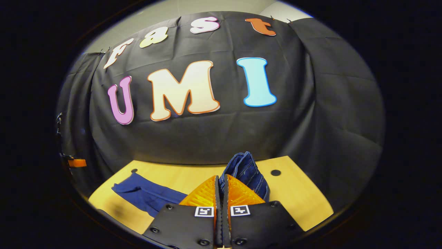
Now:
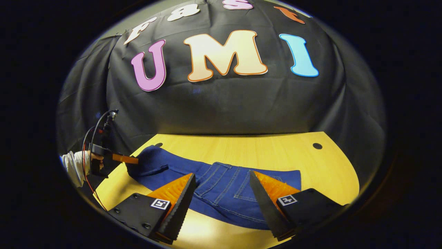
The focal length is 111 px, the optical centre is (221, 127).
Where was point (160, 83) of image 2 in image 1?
[130, 119]
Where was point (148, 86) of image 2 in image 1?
[121, 120]
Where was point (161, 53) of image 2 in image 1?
[128, 90]
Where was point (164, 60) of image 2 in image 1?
[131, 97]
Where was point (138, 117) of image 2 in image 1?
[117, 144]
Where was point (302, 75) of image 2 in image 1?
[256, 106]
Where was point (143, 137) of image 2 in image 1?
[122, 161]
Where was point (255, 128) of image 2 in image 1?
[213, 159]
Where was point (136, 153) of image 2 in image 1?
[117, 178]
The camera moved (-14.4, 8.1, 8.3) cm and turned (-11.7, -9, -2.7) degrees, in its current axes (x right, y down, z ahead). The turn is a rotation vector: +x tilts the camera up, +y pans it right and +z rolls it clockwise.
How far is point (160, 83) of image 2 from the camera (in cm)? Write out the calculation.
Same point in image 1: (130, 119)
Lens distortion: too large to triangulate
Depth by eye ≈ 56.3 cm
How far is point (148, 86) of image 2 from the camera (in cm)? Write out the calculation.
Same point in image 1: (121, 120)
Lens distortion: too large to triangulate
Depth by eye ≈ 58.2 cm
